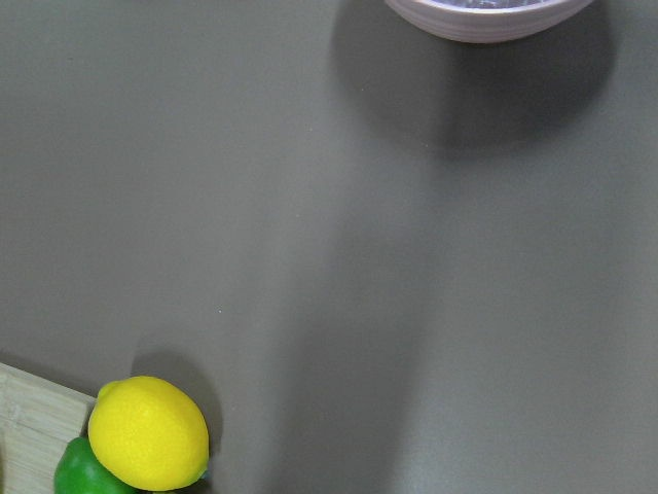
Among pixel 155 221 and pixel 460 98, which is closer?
pixel 460 98

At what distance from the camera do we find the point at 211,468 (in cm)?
35.8

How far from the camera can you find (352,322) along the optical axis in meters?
0.349

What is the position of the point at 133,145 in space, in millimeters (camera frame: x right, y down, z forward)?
(-166, -84, 400)

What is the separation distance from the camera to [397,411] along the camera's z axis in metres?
0.337

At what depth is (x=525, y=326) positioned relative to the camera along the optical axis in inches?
12.83

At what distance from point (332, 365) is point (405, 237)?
0.108 meters

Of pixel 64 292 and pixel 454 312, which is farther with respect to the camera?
pixel 64 292

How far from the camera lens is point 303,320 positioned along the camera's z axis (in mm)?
356

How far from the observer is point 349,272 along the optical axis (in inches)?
13.91

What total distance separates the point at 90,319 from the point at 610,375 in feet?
1.280

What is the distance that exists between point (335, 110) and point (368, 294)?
0.144 m

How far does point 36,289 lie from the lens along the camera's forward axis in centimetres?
40.4

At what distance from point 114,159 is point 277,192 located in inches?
5.82

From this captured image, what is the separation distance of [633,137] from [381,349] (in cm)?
22.7

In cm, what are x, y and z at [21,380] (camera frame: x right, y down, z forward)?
(-25.0, 10.9, 38.2)

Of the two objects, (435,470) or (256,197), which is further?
(256,197)

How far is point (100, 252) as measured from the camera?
395 mm

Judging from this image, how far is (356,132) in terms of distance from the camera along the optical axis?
36.3 cm

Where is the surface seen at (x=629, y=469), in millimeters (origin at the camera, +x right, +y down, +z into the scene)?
(193, 145, 305)

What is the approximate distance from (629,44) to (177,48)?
346mm
